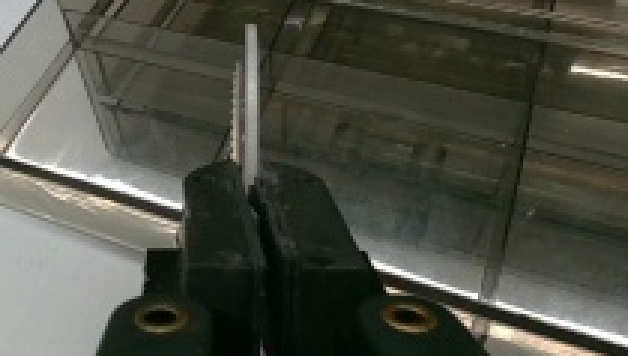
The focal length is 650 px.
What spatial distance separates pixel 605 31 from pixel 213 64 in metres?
0.108

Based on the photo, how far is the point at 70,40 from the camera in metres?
0.212

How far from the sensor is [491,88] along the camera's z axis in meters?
0.194

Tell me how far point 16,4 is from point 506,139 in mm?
279

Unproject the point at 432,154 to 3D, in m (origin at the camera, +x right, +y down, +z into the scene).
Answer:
(0.034, -0.007, 0.204)

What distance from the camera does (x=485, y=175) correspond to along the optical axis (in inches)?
7.96

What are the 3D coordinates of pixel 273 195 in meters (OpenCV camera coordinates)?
(-0.006, 0.003, 0.094)

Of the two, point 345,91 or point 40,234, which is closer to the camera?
point 345,91

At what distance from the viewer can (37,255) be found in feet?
0.805

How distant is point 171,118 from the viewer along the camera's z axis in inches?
9.15

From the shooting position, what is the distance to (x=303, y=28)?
19.9 cm

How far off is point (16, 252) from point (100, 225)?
103 mm

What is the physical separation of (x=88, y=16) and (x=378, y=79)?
9.7cm

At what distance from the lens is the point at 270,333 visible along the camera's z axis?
0.270ft

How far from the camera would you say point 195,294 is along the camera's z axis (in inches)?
2.98

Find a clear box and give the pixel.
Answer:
(518,73)

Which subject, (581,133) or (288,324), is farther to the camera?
(581,133)

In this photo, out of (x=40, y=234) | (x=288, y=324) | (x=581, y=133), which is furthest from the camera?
(x=40, y=234)

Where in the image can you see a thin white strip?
(249,100)
